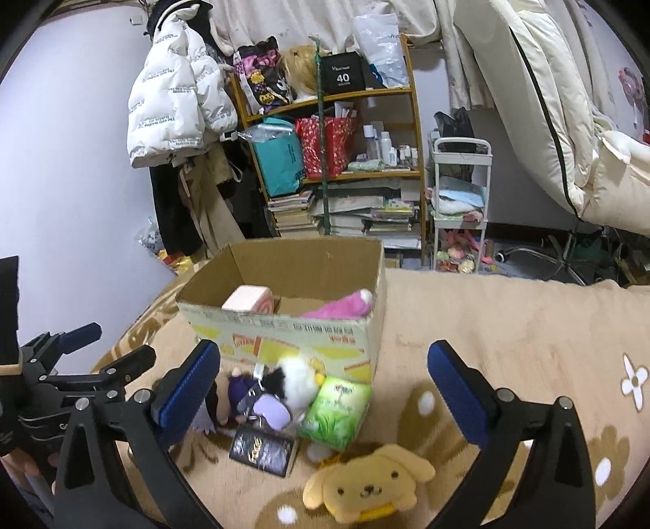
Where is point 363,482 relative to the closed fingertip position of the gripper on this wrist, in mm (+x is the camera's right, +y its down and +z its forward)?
(32, 140, 21)

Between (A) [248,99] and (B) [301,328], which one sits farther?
(A) [248,99]

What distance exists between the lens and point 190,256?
3.592ft

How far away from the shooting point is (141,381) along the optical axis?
0.308 m

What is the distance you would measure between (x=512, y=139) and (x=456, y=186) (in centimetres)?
30.5

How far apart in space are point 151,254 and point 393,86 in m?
1.346

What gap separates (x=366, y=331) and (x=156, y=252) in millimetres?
1196

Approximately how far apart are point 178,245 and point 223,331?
0.952m

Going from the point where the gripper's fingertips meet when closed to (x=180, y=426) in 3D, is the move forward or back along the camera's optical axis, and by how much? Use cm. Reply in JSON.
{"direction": "back", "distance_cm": 6.7}

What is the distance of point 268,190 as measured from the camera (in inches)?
40.13

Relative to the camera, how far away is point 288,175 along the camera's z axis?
3.145ft

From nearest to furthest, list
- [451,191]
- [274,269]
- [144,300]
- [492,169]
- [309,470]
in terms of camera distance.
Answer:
[309,470] → [274,269] → [451,191] → [492,169] → [144,300]

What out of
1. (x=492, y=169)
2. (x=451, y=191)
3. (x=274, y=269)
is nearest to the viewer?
(x=274, y=269)

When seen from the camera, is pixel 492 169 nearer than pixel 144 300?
Yes

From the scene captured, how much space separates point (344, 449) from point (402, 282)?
287mm

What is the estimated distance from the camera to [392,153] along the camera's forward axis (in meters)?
0.916

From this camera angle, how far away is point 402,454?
0.169 meters

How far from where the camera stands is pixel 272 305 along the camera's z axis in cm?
36.6

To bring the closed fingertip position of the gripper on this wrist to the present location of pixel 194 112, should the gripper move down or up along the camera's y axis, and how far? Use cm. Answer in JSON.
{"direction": "up", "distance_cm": 58.4}

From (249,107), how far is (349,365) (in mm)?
1043

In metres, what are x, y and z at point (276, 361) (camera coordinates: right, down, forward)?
(-0.058, 0.111, 0.288)

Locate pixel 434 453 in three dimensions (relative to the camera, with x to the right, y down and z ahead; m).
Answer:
(0.112, 0.184, 0.185)

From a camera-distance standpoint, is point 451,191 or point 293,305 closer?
point 293,305

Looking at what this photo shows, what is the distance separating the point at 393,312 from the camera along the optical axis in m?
0.356

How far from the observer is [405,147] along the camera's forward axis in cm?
92.2

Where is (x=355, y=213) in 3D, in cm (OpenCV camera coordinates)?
(13.4, -24.1, 105.2)

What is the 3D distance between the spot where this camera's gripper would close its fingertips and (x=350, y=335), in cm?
9.8
